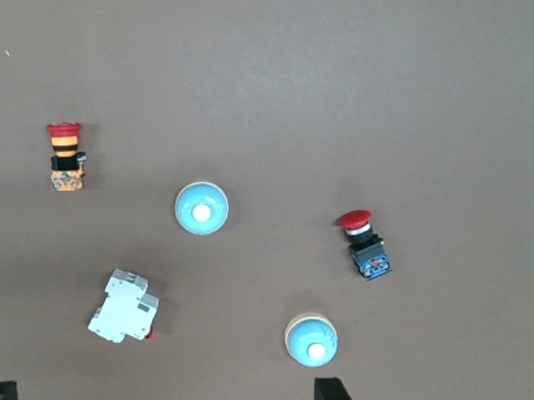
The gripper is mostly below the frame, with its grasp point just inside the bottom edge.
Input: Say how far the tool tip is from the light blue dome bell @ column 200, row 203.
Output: 42.0 cm
